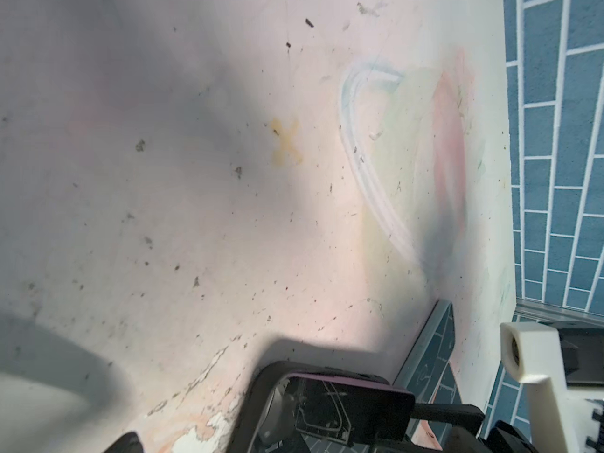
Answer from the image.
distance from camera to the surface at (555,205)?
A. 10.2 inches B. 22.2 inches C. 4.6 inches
B. 22.2 inches
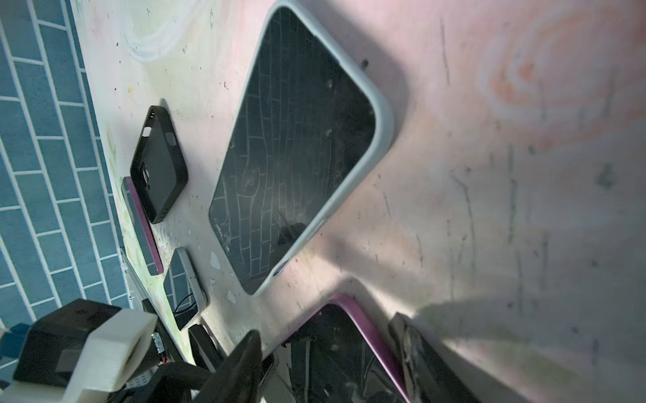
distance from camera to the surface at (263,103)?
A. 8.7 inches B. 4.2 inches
B. 4.2 inches
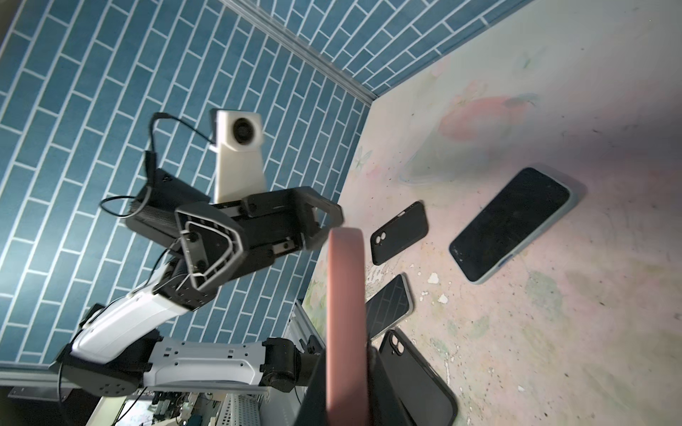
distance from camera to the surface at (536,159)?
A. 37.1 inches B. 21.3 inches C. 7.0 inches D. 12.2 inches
D. 12.2 inches
